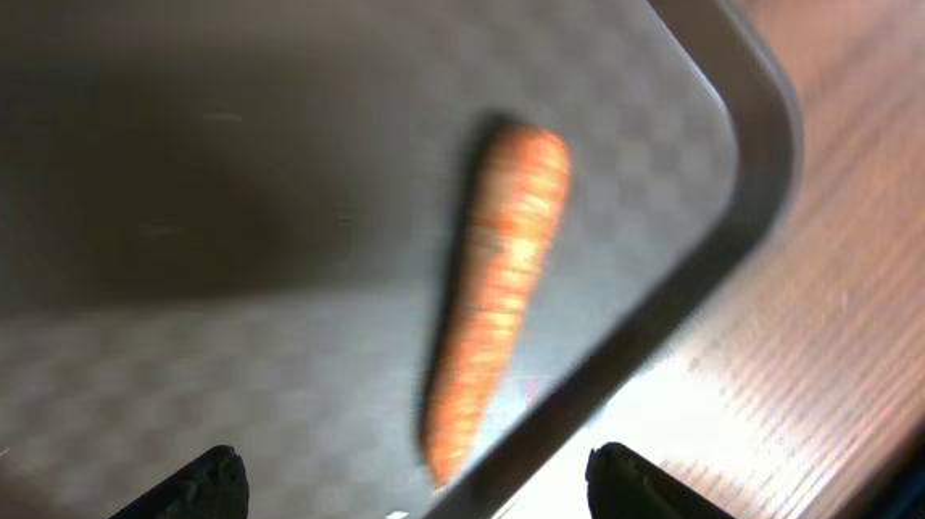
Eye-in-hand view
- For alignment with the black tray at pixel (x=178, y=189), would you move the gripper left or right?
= left
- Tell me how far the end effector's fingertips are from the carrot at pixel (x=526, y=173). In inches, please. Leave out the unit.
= 4.0
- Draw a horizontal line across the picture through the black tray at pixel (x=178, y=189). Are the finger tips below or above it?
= below
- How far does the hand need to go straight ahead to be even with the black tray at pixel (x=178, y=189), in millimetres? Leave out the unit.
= 99
